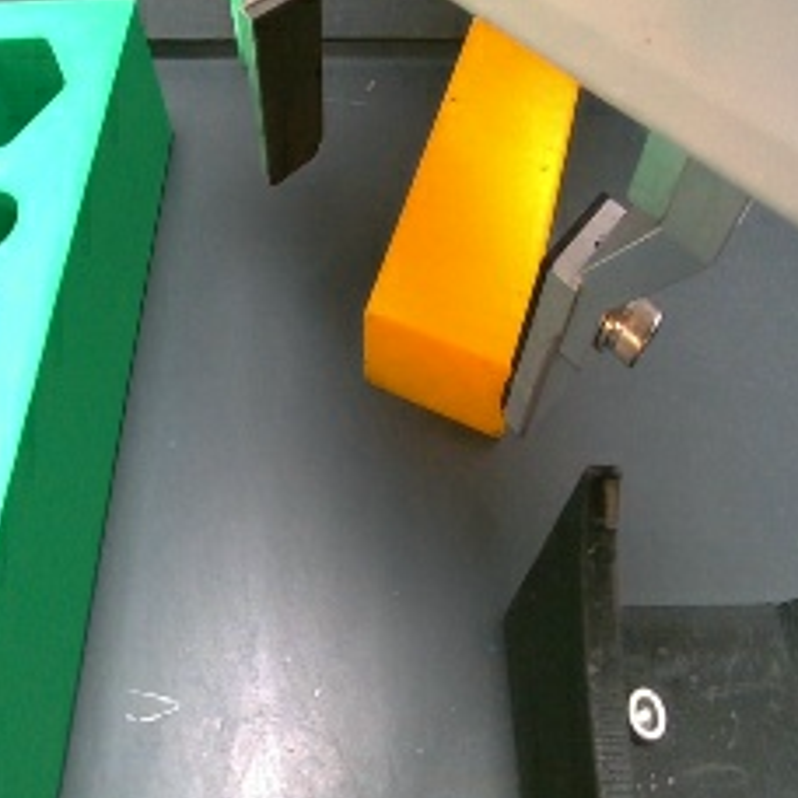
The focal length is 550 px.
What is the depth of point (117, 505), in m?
0.178
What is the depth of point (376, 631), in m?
0.160
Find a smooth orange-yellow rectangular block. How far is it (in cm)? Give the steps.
Location: (453, 292)
Edge pixels: (404, 209), (544, 242)
Apparent size = √((544 − 404)² + (242 − 209)²) = 144 px
Physical size ≈ 4.7 cm
Depth = focal length × physical size / apparent size = 550 × 4.7 / 144 = 18.0 cm
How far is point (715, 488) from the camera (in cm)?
17.7
